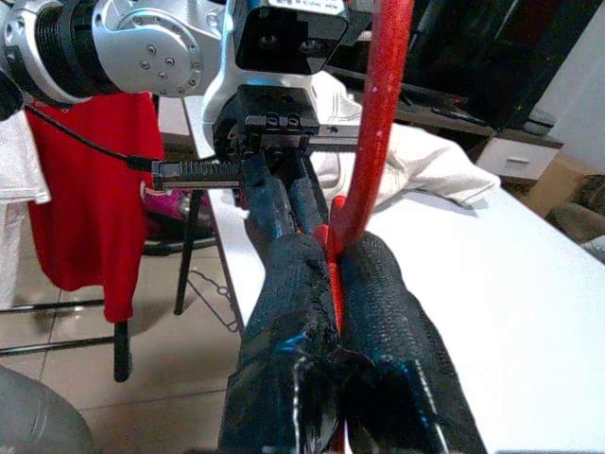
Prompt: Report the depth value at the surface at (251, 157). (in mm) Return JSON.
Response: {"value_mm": 181}

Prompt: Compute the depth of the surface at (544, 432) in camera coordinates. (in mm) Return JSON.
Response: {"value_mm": 338}

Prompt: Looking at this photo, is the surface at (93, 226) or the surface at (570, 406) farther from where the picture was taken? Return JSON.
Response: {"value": "surface at (93, 226)"}

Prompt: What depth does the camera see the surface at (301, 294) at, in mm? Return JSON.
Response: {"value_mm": 65}

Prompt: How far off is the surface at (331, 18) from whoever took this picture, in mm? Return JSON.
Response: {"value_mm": 155}

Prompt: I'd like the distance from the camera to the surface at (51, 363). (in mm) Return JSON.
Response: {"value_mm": 904}

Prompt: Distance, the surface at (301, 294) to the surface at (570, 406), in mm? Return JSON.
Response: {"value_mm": 438}

